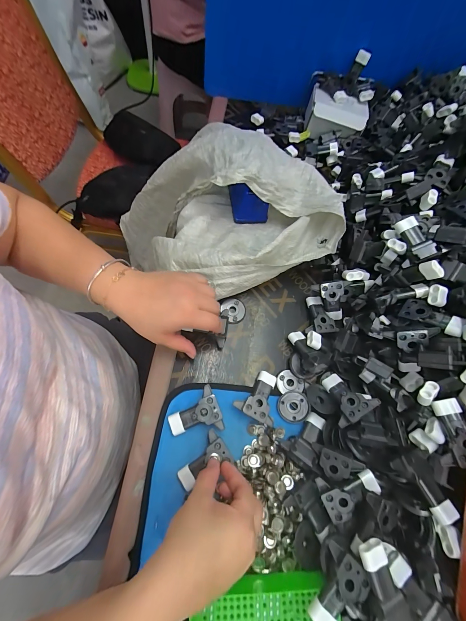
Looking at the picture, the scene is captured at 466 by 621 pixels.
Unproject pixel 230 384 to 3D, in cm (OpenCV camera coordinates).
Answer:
(-0.3, 10.5, 35.6)

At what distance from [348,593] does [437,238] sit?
0.403m

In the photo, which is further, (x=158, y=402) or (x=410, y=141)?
(x=410, y=141)

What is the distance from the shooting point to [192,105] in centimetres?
142.6

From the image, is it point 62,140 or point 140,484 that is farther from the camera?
point 62,140

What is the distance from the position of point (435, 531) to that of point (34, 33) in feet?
4.019

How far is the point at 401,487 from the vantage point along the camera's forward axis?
0.940 ft

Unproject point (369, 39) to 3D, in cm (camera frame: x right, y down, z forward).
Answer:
(25.1, -49.9, 46.2)

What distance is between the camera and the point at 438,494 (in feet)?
0.887

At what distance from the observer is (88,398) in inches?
12.21

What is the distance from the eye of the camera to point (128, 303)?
27.4 centimetres

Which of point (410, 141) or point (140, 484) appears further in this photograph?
point (410, 141)

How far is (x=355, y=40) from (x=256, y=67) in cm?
18.6

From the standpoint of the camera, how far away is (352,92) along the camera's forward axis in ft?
1.757

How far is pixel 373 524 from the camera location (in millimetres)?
263

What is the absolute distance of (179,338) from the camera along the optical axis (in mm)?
312

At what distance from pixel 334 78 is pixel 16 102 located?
74.9 centimetres

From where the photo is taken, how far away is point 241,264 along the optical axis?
35.6cm

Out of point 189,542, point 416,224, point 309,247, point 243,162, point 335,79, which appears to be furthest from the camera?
point 335,79

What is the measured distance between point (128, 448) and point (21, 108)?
84.5cm

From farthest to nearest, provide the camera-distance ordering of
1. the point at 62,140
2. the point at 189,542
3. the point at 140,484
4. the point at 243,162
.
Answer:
the point at 62,140 > the point at 243,162 > the point at 140,484 > the point at 189,542

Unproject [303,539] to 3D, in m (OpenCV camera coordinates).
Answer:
(0.081, 0.266, 0.291)

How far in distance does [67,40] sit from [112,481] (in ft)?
5.732
